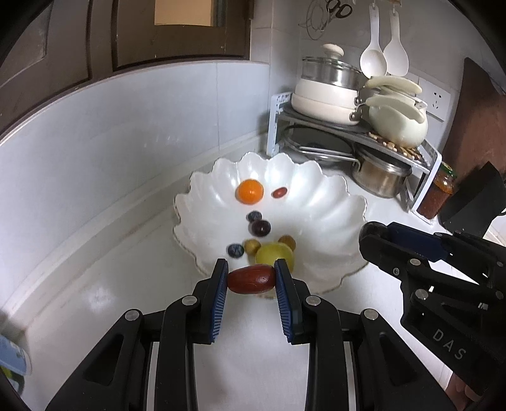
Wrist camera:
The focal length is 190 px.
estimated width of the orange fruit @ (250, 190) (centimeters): 5
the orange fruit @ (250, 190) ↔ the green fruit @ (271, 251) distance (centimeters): 14
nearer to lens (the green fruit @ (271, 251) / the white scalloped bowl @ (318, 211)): green fruit
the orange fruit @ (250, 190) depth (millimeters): 323
